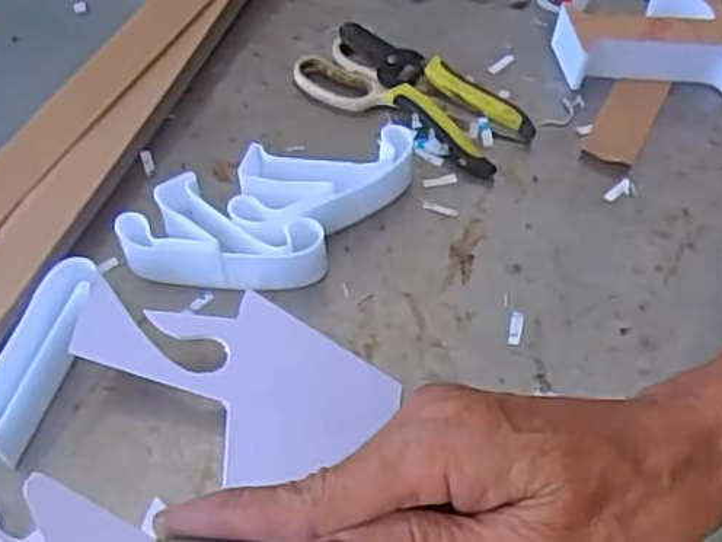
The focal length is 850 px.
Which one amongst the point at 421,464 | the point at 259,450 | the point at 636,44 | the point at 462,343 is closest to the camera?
the point at 421,464

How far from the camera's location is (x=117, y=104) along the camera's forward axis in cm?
63.3

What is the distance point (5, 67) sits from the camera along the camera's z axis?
699 mm

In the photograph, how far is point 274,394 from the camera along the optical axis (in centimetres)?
51.8

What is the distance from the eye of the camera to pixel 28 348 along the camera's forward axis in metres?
0.519

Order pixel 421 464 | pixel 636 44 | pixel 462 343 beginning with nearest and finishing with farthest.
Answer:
pixel 421 464 < pixel 462 343 < pixel 636 44

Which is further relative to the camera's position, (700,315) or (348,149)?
(348,149)

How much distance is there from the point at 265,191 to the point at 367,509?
37.2 centimetres

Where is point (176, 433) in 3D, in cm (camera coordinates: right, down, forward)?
(-11.5, 10.1, 52.6)

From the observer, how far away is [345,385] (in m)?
0.529

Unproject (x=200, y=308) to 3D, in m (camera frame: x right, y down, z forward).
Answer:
(-0.109, 0.025, 0.574)

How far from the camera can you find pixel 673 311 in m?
0.575

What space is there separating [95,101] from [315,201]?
194mm

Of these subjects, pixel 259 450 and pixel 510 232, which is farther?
pixel 510 232

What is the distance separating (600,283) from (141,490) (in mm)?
328

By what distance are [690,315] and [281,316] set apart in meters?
0.270

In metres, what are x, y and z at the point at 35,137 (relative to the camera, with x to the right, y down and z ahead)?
(-0.236, -0.097, 0.610)

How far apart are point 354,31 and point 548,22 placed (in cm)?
16.8

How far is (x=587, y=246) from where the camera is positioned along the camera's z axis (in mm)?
604

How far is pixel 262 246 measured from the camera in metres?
0.556

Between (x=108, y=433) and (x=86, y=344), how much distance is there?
0.058 metres

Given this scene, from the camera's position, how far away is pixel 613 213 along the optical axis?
0.618 metres

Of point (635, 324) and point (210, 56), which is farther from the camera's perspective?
point (210, 56)
